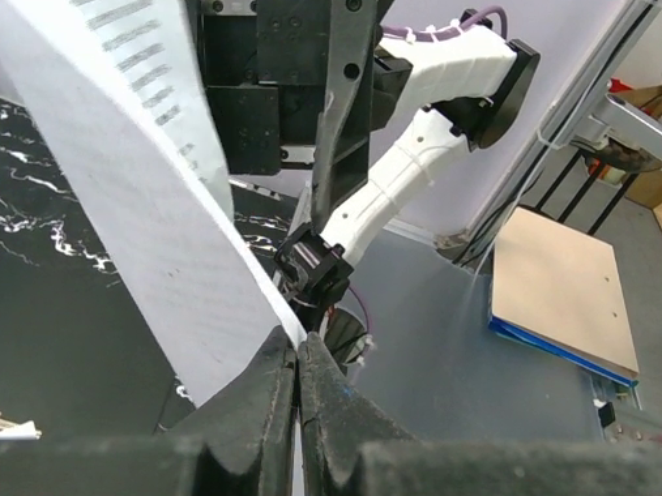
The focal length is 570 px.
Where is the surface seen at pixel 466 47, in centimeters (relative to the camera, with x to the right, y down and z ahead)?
(12.6, -18.6, 53.6)

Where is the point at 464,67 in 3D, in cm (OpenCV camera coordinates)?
(12.1, -16.5, 52.8)

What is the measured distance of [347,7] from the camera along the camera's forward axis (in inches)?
10.43

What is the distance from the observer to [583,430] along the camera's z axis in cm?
78.4

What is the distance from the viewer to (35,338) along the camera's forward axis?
2.002 ft

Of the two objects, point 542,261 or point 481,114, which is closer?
point 481,114

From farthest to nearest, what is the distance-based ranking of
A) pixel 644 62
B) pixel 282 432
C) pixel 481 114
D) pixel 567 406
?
pixel 644 62, pixel 567 406, pixel 481 114, pixel 282 432

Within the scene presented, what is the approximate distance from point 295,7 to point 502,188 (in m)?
0.677

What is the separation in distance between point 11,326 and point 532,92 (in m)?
0.731

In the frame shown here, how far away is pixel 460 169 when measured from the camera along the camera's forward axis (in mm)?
898

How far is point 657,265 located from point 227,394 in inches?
119.51

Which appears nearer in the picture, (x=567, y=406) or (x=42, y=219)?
(x=42, y=219)

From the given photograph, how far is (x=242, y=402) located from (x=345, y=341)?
662 millimetres

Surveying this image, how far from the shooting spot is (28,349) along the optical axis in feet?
1.958

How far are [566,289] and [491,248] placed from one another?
0.443 ft

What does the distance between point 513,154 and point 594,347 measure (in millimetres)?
315

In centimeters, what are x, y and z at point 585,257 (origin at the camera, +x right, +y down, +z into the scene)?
(45.2, 1.8, 102.2)

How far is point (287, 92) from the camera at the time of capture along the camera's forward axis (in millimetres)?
293

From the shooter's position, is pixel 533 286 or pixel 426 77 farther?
pixel 533 286

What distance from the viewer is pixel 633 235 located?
9.278 feet

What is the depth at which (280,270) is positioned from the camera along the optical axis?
65.6cm

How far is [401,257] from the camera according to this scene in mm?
917

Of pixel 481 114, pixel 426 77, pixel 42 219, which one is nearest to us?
pixel 426 77
